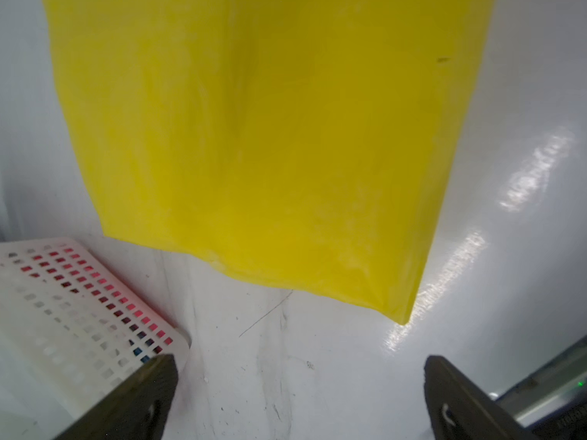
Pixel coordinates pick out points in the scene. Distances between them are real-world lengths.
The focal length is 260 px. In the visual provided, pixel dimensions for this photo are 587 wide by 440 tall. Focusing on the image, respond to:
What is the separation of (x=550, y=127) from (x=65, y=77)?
0.33 meters

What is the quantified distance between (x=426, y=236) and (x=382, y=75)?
0.08 meters

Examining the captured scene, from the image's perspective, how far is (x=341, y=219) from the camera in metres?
0.16

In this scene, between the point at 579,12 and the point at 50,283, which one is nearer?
the point at 579,12

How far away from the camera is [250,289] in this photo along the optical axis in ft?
0.70

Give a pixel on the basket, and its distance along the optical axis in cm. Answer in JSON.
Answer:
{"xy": [57, 311], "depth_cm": 22.9}

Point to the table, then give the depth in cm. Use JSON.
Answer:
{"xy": [539, 110], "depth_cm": 10.8}

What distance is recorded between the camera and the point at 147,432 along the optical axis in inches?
3.23

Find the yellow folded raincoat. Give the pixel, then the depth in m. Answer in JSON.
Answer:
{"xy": [258, 130], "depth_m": 0.157}

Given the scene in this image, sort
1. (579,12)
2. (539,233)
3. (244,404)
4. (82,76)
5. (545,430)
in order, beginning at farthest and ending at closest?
(244,404) > (82,76) > (545,430) > (539,233) > (579,12)

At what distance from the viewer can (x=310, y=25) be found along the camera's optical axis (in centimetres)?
13.0

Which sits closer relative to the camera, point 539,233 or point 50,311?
point 539,233

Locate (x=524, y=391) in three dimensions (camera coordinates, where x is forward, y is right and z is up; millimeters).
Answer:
(148, 136, -94)

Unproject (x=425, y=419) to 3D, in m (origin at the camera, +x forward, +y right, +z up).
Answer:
(0.184, 0.095, -0.134)

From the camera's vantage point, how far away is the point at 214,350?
0.861 feet

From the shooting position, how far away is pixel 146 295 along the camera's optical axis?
28.1cm

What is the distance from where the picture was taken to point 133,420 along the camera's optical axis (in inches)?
2.92

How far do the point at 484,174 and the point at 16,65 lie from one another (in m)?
0.38

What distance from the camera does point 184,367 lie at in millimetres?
297

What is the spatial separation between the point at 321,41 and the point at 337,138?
45 millimetres
